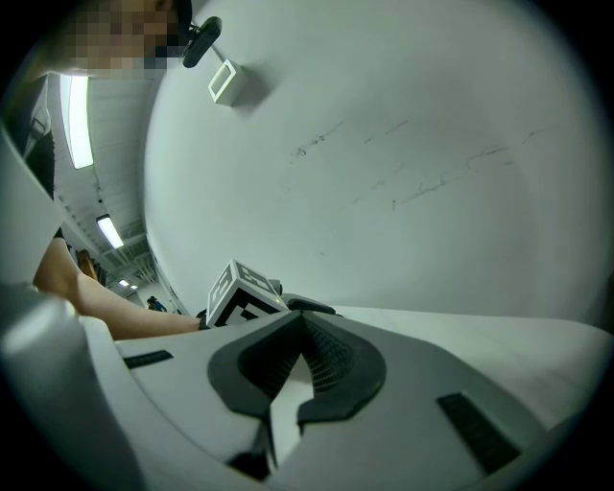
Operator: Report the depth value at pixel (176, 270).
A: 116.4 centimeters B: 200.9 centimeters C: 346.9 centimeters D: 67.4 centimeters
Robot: A: 116.4 centimeters
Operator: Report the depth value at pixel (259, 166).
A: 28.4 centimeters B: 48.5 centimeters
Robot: A: 28.4 centimeters
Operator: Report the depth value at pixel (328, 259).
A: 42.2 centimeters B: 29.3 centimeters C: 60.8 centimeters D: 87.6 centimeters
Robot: B: 29.3 centimeters
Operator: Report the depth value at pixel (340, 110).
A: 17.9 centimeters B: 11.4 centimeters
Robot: A: 17.9 centimeters
